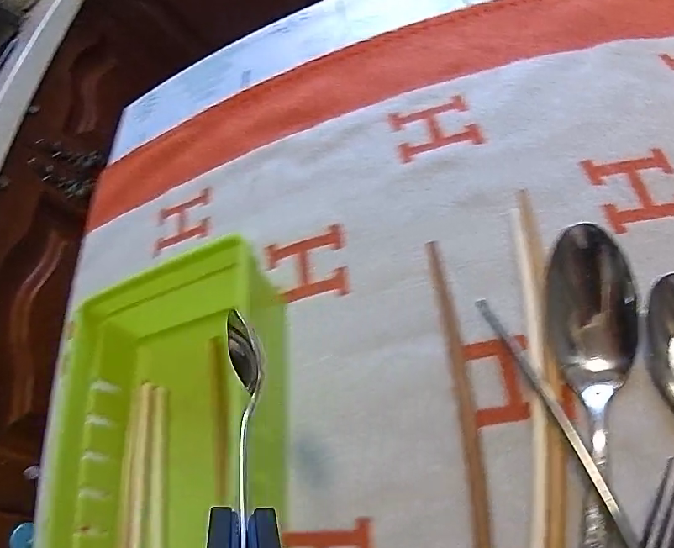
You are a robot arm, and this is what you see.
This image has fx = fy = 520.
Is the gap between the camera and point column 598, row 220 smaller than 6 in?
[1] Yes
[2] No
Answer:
[2] No
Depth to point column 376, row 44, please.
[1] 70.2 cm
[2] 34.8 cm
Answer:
[2] 34.8 cm
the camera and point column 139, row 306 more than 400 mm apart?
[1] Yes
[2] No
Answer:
[2] No
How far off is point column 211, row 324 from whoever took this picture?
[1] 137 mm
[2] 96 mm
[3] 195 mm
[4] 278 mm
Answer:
[4] 278 mm
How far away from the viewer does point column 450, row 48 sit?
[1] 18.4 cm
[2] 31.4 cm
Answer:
[2] 31.4 cm
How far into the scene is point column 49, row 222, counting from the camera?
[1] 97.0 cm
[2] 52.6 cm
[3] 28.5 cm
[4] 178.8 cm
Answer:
[2] 52.6 cm
